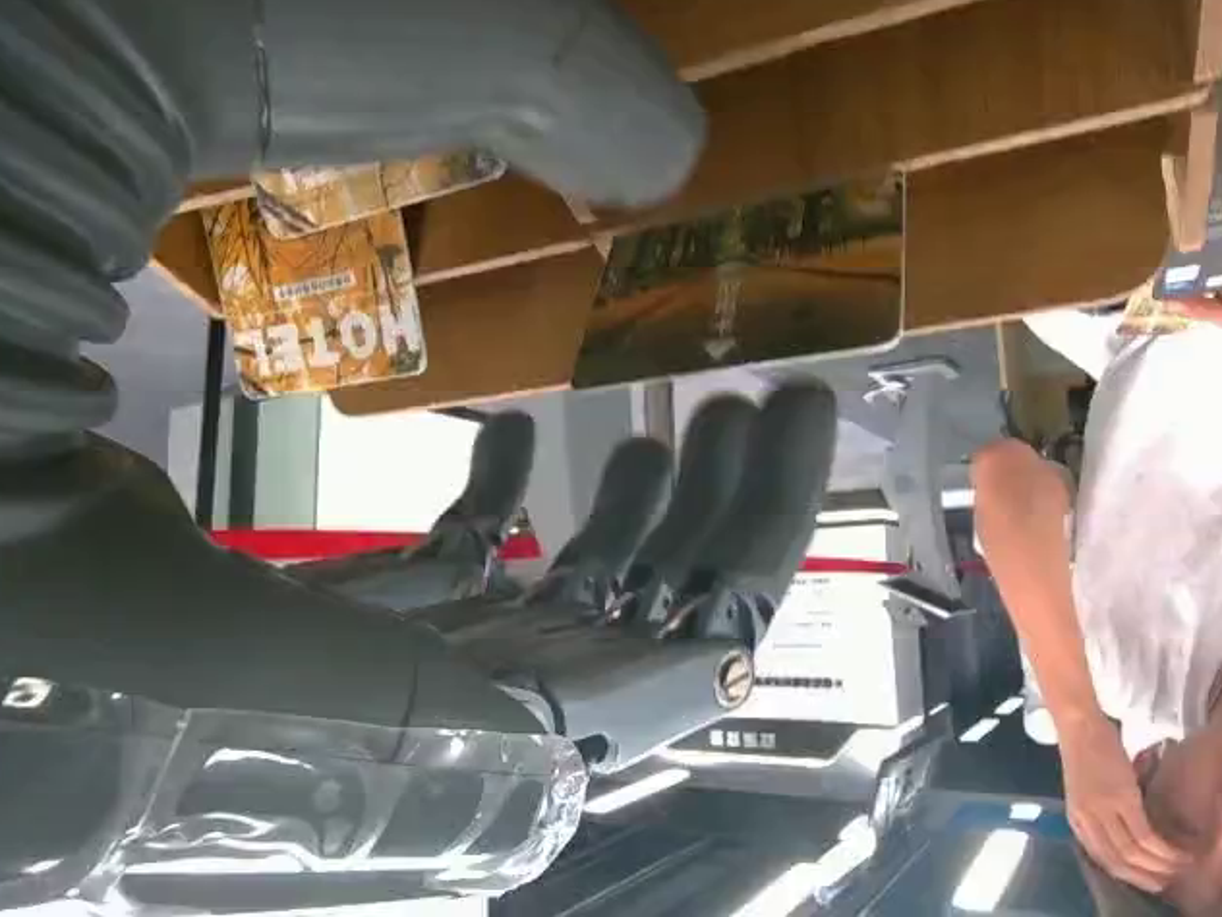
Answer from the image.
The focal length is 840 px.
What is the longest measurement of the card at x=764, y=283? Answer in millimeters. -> Approximately 55 mm.
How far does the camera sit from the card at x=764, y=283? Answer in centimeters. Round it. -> Looks like 14 cm.
